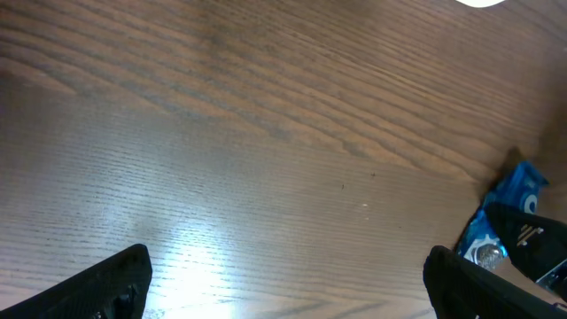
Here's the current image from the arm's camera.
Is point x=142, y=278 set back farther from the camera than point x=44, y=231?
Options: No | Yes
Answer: No
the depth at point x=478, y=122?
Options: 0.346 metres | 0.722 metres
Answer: 0.346 metres
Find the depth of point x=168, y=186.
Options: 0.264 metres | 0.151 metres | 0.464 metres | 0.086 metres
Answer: 0.264 metres
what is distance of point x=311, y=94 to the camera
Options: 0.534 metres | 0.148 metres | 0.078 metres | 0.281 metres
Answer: 0.281 metres
